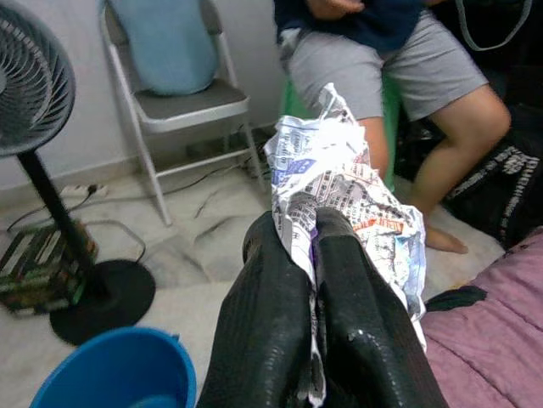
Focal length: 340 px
* **nearer the camera, the spot at pixel <500, 309> or the spot at pixel <22, 100>:** the spot at pixel <500, 309>
* **the spot at pixel <467, 330> camera depth:** 437 millimetres
* **farthest of the spot at pixel <500, 287> and the spot at pixel <368, 91>:** the spot at pixel <368, 91>
* **distance between the spot at pixel <368, 91> and the spot at pixel <467, 330>:** 497 millimetres
